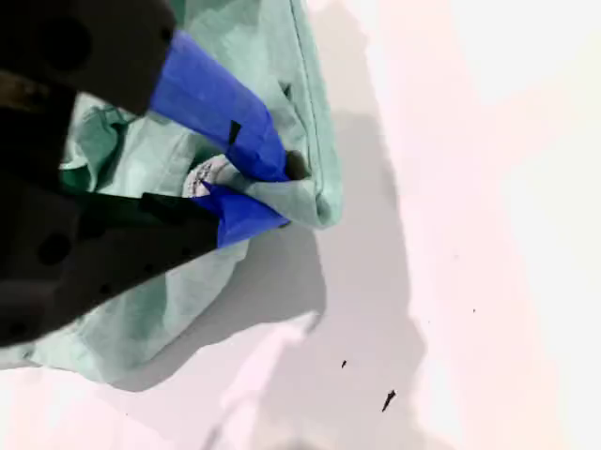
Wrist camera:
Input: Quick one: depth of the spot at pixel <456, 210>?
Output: 12.1 cm
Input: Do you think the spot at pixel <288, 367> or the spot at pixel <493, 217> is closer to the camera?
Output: the spot at pixel <493, 217>
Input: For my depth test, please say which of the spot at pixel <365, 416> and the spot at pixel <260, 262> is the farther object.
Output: the spot at pixel <260, 262>
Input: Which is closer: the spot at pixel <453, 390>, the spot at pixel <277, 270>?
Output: the spot at pixel <453, 390>
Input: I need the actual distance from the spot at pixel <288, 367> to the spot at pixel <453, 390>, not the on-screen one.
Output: 6.0 cm
